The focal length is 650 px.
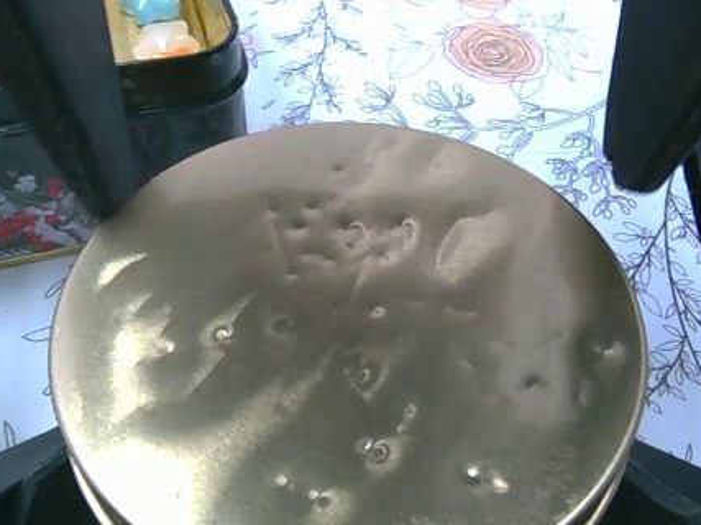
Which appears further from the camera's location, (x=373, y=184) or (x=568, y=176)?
(x=568, y=176)

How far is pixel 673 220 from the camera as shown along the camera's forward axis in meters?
0.203

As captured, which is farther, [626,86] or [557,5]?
[557,5]

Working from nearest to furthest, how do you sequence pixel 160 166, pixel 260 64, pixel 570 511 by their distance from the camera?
pixel 570 511, pixel 160 166, pixel 260 64

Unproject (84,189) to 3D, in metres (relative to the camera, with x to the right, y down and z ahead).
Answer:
(-0.039, -0.011, 0.096)

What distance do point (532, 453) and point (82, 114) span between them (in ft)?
0.238

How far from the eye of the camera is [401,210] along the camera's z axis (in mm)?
101

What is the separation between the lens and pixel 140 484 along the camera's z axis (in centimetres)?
7.2

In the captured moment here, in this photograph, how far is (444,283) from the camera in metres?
0.091

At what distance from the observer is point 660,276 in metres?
0.189

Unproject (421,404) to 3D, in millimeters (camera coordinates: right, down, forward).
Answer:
(9, 18, 79)

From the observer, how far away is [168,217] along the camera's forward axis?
99mm

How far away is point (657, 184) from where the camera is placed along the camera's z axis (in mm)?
109

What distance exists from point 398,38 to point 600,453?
205 mm

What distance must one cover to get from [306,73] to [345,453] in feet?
0.600

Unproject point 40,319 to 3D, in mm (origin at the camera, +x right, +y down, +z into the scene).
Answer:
(-80, 15, 164)

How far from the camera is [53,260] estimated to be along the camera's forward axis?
0.175 meters

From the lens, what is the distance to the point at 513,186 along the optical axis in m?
0.105

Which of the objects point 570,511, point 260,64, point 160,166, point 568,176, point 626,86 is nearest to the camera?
point 570,511

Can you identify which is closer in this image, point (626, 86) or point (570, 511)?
point (570, 511)

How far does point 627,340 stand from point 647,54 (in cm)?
4.9

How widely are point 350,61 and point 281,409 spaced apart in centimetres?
18.4

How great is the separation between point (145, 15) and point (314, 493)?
0.691ft
